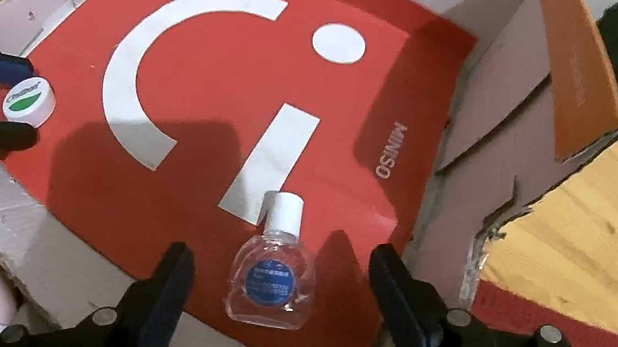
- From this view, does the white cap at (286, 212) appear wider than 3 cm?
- nope
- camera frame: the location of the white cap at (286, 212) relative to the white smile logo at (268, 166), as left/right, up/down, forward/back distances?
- right by 1 cm, then down by 2 cm, then back by 2 cm
